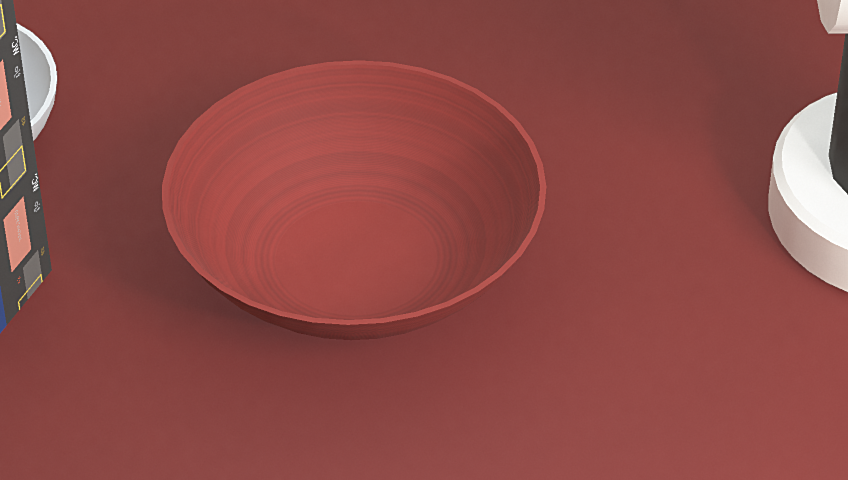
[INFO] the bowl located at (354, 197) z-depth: 1.34 m
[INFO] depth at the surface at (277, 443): 1.23 m
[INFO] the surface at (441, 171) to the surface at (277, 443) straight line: 0.18 m
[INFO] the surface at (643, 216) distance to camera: 1.34 m
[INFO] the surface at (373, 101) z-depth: 1.35 m
